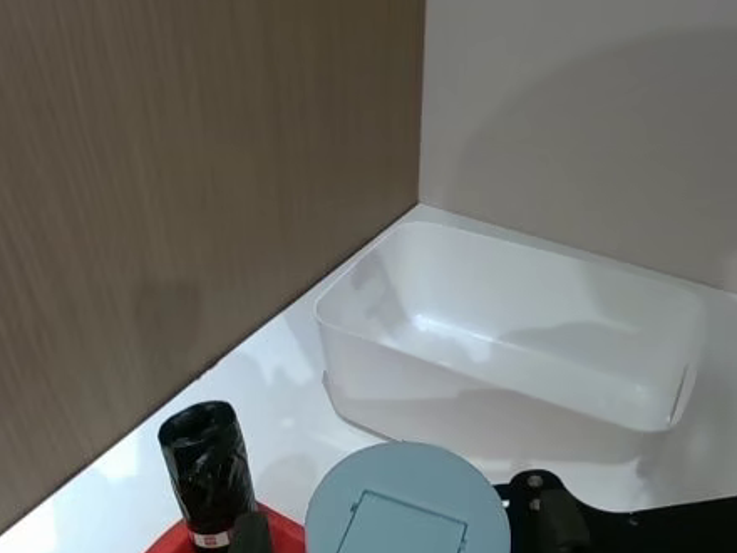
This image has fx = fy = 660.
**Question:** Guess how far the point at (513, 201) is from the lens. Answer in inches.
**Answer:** 34.6 in

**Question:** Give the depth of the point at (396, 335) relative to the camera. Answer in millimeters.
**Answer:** 706 mm

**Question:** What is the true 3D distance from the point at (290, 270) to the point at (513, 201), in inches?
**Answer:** 12.7 in

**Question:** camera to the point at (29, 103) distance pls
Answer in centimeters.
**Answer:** 43.5 cm

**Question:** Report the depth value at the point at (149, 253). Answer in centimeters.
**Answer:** 56.0 cm

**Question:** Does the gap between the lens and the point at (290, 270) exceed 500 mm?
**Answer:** yep

